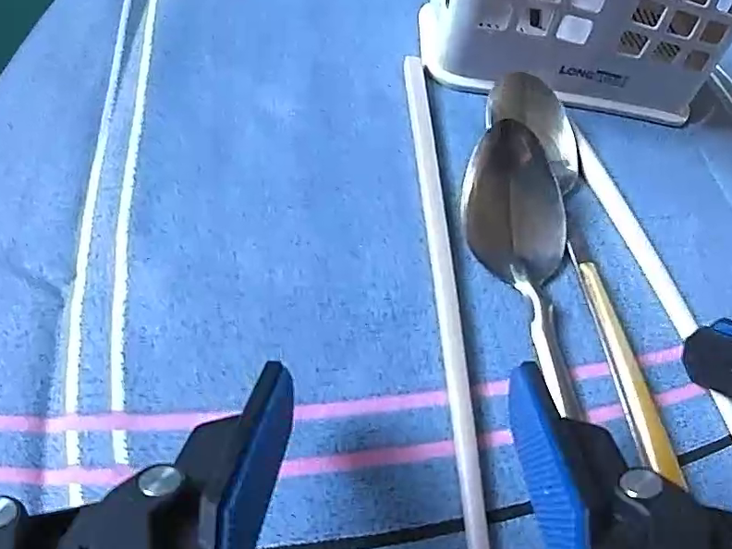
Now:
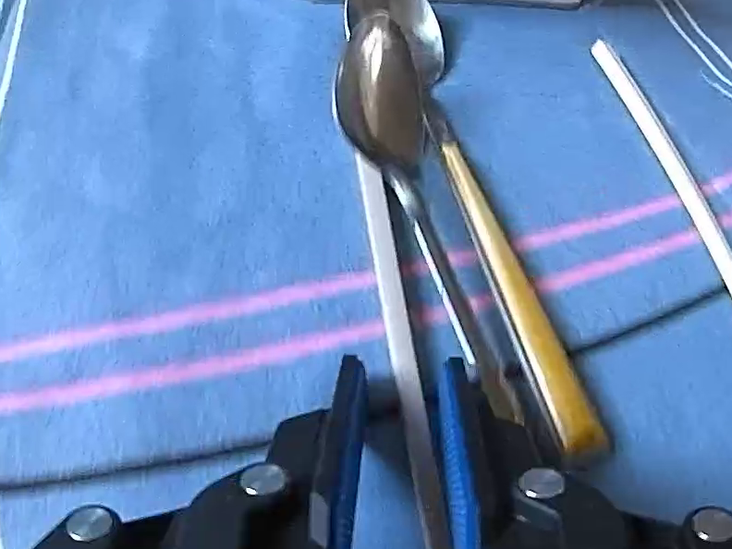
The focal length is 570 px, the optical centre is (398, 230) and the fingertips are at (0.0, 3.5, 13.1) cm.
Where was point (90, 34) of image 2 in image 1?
[229, 89]
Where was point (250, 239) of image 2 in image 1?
[415, 341]
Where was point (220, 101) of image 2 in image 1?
[373, 191]
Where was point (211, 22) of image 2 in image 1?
[355, 101]
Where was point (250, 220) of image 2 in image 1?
[413, 320]
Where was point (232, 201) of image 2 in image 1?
[395, 299]
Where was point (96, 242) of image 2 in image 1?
[256, 327]
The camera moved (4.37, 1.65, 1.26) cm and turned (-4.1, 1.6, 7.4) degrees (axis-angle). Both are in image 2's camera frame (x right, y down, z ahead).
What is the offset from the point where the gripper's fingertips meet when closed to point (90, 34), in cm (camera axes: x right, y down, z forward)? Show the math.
Match in image 1: (229, 89)
Lens distortion: too large to triangulate
Estimated depth ≈ 19.7 cm
Right of the camera ≈ -12.5 cm
Down from the camera ≈ -8.0 cm
From the fingertips = (right, down, depth) − fingertips = (-12.5, -8.0, 19.7) − (0.0, 3.5, 13.1) = (-12.5, -11.5, 6.6) cm
Between the fingers? no
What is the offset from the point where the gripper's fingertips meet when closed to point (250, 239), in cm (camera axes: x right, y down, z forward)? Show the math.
Match in image 1: (415, 341)
Lens distortion: small
Without the rotation = (415, 341) rotated by (4.1, -1.6, -7.4) degrees = (410, 297)
Parallax in x = 410 − 250 = 160 px
Pixels from centre = 410 − 398 = 12 px
Depth = (focal length × move right − pixels from centre × move ahead) ÷ parallax = (570 × 4.37 − 12 × 1.26) ÷ 160 = (2490.9 − 15.12) ÷ 160 = 2475.78 ÷ 160 = 15.5 cm
Right of the camera = (x − centre x) × depth ÷ focal length = (250 − 398) × 15.5 ÷ 570 = -4.0 cm
Down from the camera = (y − centre y) × depth ÷ focal length = (239 − 230) × 15.5 ÷ 570 = 0.2 cm
From the fingertips = (right, down, depth) − fingertips = (-4.0, 0.2, 15.5) − (0.0, 3.5, 13.1) = (-4.0, -3.3, 2.4) cm
Between the fingers? no
